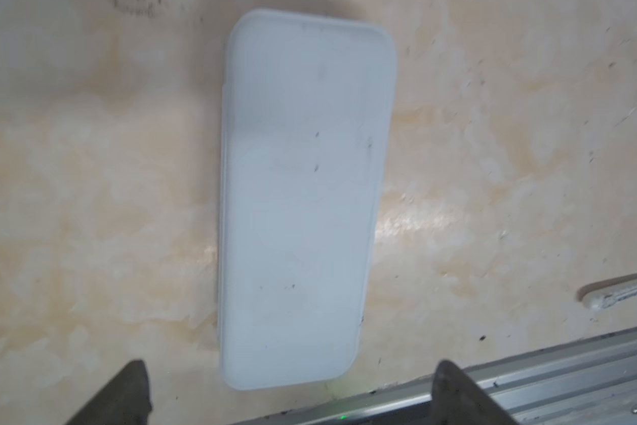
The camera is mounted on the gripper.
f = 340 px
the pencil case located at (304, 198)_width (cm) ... 9
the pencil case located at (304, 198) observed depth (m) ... 0.19
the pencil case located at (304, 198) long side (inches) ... 8
